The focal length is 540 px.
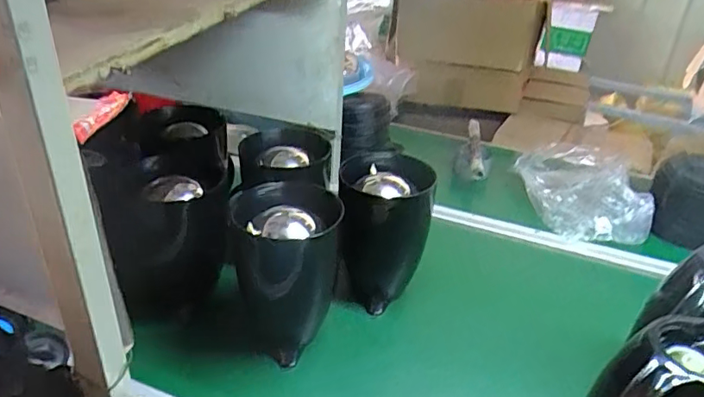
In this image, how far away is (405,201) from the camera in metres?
0.688

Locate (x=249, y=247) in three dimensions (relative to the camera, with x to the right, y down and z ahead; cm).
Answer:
(-13.4, 6.4, 70.5)

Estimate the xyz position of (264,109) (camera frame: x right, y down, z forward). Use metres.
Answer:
(-0.173, -0.176, 1.065)

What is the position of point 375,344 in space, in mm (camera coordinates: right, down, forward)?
(30, 188, 693)

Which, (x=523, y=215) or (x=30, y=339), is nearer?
(x=30, y=339)

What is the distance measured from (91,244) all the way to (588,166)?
3.012ft

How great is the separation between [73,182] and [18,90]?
0.087 meters

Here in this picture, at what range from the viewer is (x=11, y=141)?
446 mm

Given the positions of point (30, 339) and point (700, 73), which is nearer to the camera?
point (30, 339)

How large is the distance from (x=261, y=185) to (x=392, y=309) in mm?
247

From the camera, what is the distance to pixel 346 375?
2.164 feet

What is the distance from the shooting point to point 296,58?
0.957 metres

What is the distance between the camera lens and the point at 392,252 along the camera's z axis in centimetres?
73.4

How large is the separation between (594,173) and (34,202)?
0.938 m

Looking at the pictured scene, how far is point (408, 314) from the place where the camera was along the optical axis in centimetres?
72.4

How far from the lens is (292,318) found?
0.685 m

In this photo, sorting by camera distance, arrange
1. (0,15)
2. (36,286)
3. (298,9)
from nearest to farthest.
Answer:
(0,15), (36,286), (298,9)

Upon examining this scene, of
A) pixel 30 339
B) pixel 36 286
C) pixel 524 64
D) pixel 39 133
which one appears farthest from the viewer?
pixel 524 64

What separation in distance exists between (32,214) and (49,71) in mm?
158

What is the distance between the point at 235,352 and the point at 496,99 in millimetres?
1310

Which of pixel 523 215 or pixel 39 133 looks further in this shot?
pixel 523 215

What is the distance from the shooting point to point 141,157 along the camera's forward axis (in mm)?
718

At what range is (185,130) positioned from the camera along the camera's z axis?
0.822m
